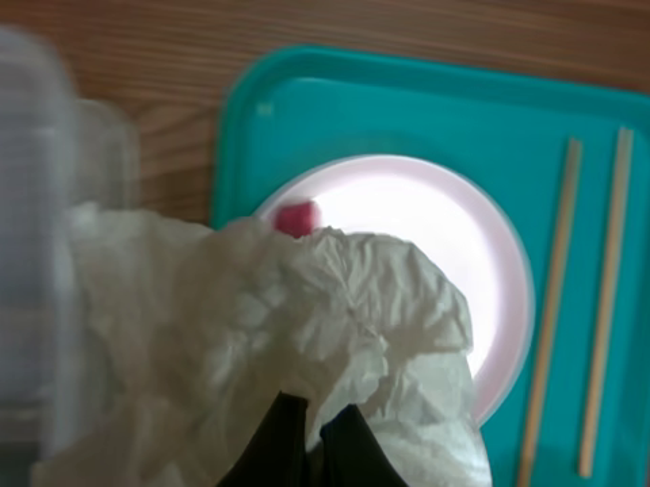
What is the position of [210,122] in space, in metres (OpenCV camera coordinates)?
(-0.066, -0.070, 0.253)

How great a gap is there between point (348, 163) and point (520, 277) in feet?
0.418

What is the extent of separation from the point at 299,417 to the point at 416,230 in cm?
20.9

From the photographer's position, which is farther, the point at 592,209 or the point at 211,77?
the point at 592,209

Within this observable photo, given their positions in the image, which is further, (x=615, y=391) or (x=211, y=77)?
(x=615, y=391)

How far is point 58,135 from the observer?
0.145 meters

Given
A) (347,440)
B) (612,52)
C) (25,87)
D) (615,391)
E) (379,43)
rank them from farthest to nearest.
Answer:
(615,391)
(612,52)
(379,43)
(25,87)
(347,440)

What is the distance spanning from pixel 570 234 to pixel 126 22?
0.303 meters

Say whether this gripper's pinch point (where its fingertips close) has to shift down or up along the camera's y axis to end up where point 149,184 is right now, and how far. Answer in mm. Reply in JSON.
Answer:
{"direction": "up", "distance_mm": 68}

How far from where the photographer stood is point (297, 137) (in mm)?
261

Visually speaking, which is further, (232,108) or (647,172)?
(647,172)

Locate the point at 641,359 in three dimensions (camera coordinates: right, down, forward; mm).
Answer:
(221, 81, 309)

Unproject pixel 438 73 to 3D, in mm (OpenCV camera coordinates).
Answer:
(66, -100, 259)

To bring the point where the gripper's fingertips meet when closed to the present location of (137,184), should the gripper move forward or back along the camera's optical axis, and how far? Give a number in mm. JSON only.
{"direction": "forward", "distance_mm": 153}

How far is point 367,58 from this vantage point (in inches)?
9.82

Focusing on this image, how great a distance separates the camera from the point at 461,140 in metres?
0.277

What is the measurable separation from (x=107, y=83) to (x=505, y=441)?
1.108 ft

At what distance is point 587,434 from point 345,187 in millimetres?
245

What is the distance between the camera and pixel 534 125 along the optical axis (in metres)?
0.284

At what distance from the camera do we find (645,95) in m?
0.282

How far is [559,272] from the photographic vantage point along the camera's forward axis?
293 mm

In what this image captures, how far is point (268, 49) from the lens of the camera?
0.255 metres

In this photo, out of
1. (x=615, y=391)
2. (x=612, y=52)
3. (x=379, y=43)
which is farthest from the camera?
(x=615, y=391)

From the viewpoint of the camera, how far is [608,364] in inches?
12.26

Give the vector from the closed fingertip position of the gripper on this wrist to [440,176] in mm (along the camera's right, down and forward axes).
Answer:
(70, -73, 162)

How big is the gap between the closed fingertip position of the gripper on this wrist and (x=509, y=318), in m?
0.217

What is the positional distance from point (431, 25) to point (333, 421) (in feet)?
0.870
